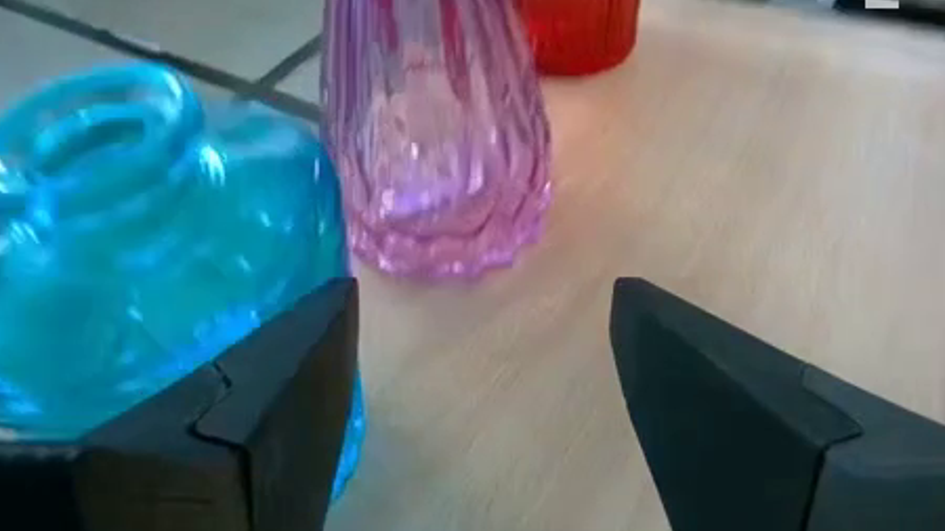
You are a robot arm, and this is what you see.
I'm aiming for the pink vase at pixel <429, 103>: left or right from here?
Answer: left
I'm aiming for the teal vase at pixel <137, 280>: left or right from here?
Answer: left
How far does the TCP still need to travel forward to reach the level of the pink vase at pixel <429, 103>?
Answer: 7.4 cm
